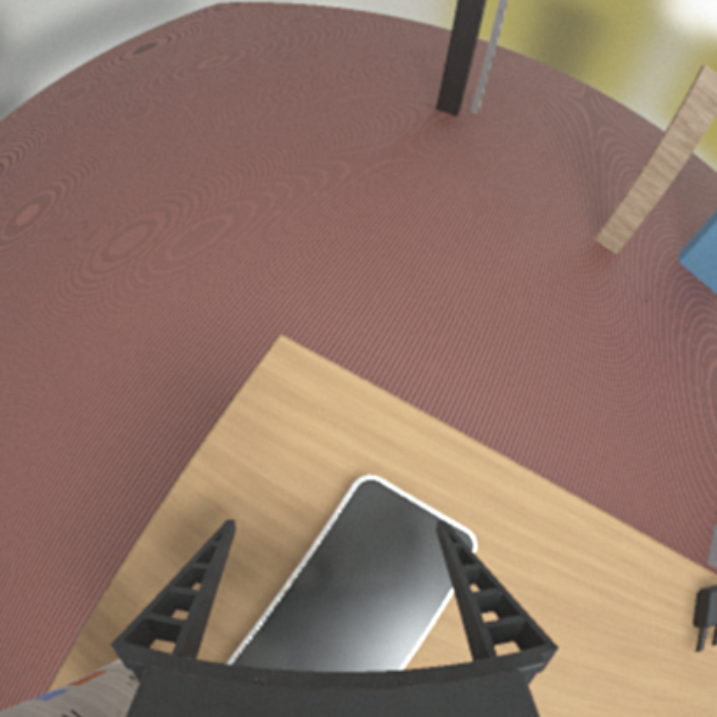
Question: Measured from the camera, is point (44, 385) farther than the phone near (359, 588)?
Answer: Yep

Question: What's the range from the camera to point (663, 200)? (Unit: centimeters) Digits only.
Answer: 183.8

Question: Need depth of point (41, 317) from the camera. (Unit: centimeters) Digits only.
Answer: 110.9

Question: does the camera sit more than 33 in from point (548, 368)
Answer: Yep

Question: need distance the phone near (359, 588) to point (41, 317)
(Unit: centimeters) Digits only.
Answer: 157.0

